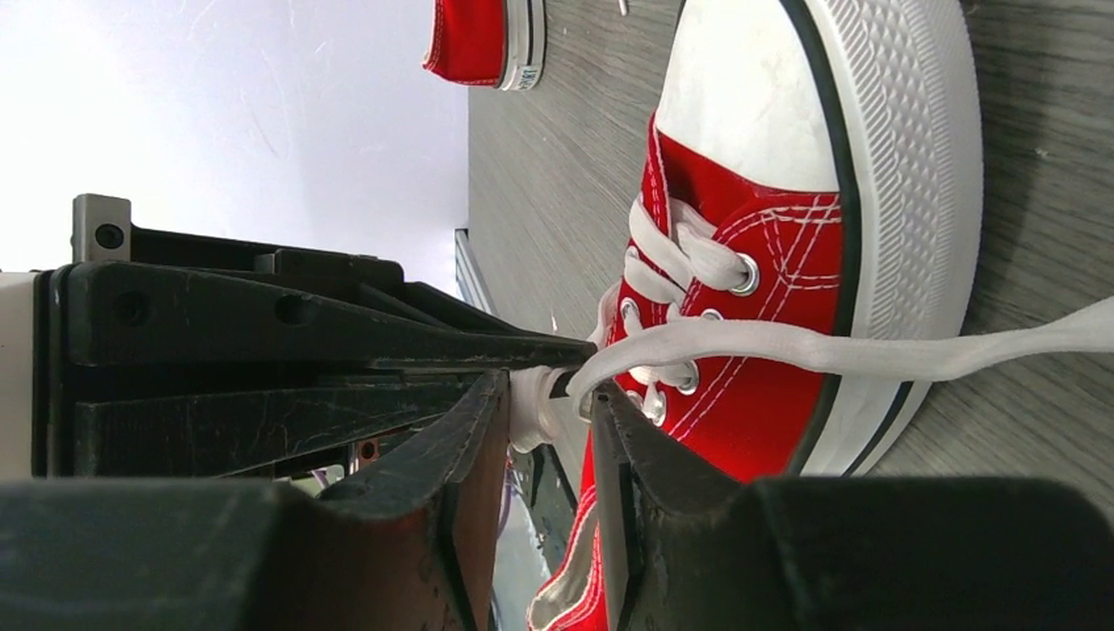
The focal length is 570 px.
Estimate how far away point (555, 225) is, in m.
0.38
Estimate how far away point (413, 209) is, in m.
0.72
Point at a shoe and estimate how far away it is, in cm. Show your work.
Position in the image: (489, 32)
Edges: (431, 45), (544, 45)
Size in the image = 544 - 431 = 113 px
Physical size ≈ 6.8 cm
Distance from the camera = focal length · physical size / size in the image = 570 · 6.8 / 113 = 34.3 cm
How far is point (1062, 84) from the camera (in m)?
0.10
